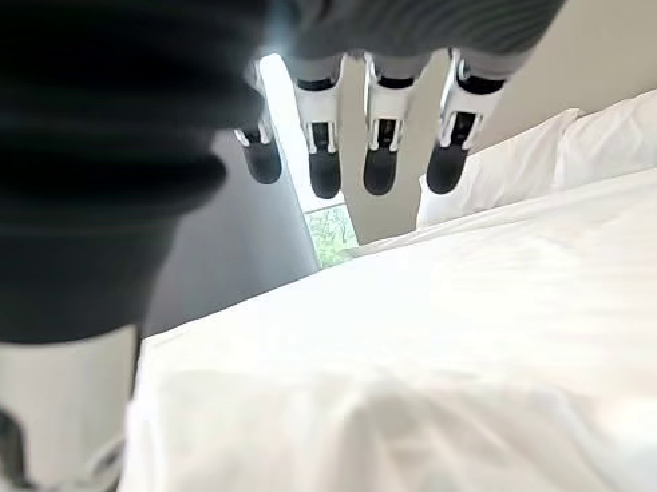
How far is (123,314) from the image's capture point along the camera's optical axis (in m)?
0.068

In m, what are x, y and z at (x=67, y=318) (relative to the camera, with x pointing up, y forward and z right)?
(-0.011, 0.062, -0.039)

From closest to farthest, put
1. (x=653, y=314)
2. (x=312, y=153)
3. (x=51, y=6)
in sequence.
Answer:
(x=51, y=6)
(x=312, y=153)
(x=653, y=314)

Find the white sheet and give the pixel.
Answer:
[558,309]

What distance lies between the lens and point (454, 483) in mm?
143

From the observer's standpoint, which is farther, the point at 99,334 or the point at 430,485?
the point at 430,485

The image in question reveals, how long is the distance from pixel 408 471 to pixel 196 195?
0.137 meters

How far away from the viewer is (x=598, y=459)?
136mm

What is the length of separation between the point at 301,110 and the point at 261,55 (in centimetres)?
9.7

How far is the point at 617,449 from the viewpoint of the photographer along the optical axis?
0.137m

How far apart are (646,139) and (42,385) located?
0.896 meters

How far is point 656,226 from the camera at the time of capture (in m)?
0.383

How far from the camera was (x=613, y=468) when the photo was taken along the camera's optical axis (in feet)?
0.429

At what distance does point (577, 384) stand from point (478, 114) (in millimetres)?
118

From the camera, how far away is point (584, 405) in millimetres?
160

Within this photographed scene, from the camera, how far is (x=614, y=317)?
0.229 meters

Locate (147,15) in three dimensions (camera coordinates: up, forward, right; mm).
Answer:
(28, 51, -22)

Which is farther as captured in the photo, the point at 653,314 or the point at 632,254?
the point at 632,254
